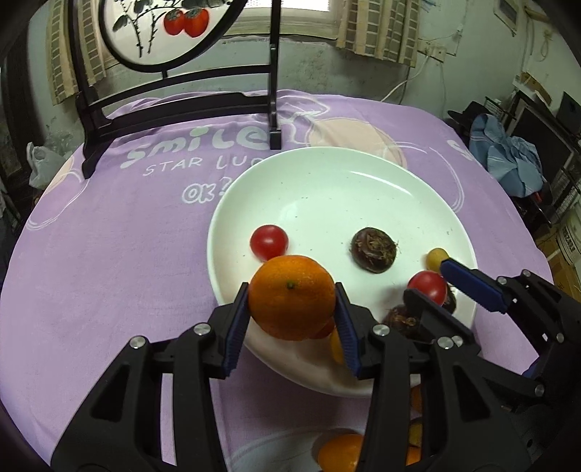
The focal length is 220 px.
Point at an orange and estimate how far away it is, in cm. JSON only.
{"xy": [292, 296], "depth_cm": 9.5}
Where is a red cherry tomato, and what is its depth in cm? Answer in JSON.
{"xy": [429, 286], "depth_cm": 12.1}
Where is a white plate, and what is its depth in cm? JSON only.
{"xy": [326, 174], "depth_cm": 25.1}
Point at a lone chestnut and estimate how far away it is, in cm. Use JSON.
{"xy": [373, 248], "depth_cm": 17.7}
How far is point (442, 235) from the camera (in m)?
0.211
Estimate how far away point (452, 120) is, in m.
0.877
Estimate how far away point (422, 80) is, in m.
0.765
